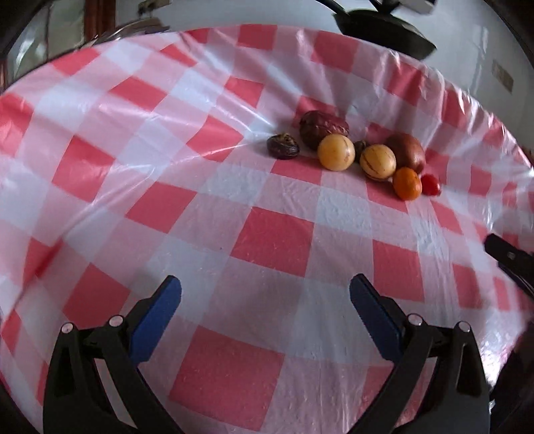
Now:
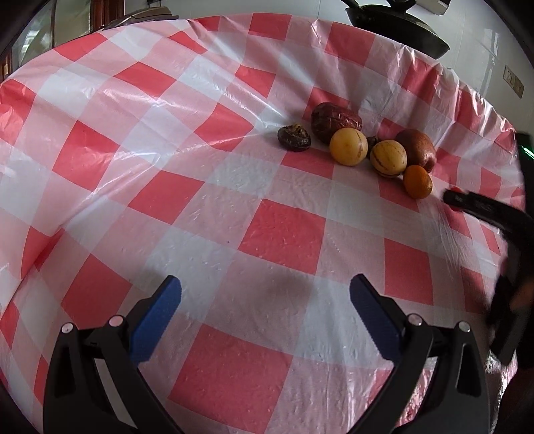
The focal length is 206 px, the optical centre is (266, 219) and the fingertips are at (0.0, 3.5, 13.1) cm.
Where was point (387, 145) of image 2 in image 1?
[378, 150]
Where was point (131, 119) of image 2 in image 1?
[126, 133]
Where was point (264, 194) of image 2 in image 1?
[254, 201]
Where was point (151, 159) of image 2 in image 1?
[146, 171]
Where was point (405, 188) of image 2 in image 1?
[394, 191]
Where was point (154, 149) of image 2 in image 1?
[149, 161]
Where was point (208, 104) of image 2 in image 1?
[199, 116]
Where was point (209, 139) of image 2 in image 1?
[201, 150]
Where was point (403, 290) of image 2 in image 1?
[392, 289]
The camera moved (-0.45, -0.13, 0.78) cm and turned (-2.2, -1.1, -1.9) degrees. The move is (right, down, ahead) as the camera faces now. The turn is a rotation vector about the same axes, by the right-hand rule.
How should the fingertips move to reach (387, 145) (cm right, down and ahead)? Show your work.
In image 1: (378, 150)
Lens distortion: too large to triangulate
Depth by eye ≈ 19.6 cm
Right of the camera ≈ 14.0 cm
Down from the camera ≈ -8.5 cm
From the fingertips = (right, down, depth) - fingertips = (14.0, -8.5, 19.6) - (0.0, 3.5, 13.1) = (14.0, -12.0, 6.5) cm
Between the fingers? no
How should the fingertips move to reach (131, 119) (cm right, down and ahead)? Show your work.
In image 1: (126, 133)
Lens distortion: too large to triangulate
Depth by eye ≈ 14.4 cm
Right of the camera ≈ -12.5 cm
Down from the camera ≈ -9.3 cm
From the fingertips = (right, down, depth) - fingertips = (-12.5, -9.3, 14.4) - (0.0, 3.5, 13.1) = (-12.5, -12.8, 1.3) cm
Between the fingers? no
